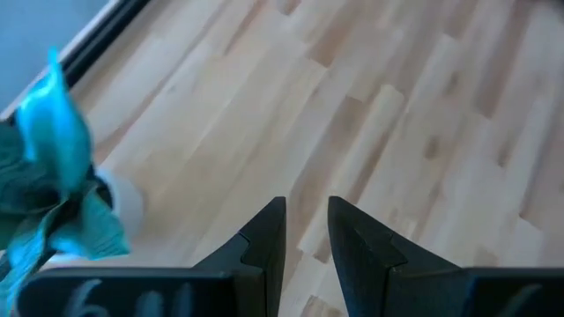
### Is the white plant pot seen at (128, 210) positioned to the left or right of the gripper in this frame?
left

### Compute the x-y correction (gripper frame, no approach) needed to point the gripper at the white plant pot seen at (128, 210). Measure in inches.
left by 7.1, down by 3.9

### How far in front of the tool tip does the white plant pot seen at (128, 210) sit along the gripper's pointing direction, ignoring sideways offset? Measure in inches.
6.9

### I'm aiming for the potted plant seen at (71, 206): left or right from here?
left

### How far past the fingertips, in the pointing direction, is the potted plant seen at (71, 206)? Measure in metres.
0.090

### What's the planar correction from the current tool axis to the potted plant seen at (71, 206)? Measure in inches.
left by 6.7, down by 1.9

